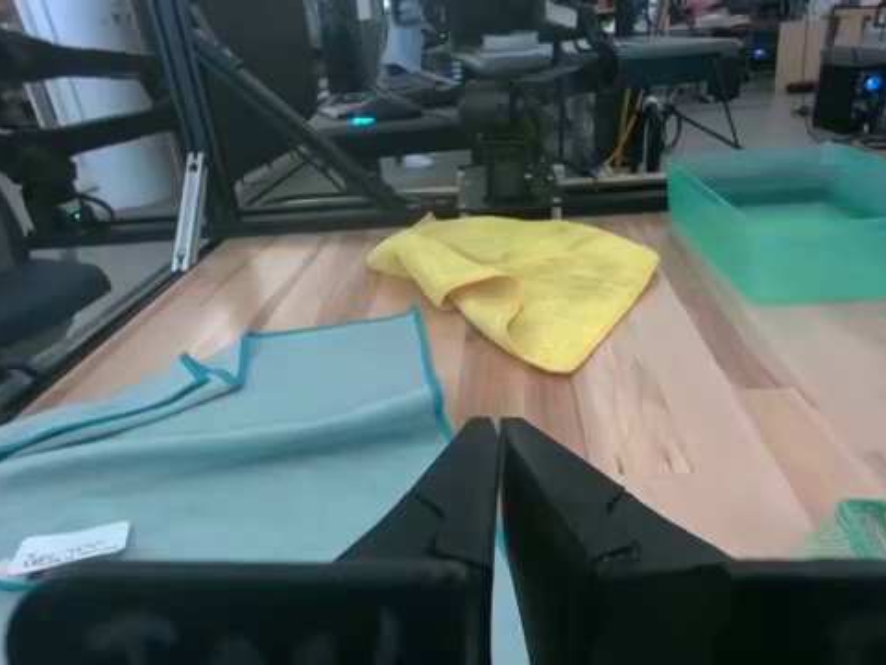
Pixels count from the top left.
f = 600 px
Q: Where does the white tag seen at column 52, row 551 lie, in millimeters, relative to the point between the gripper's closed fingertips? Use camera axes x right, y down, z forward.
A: [-207, 91, 195]
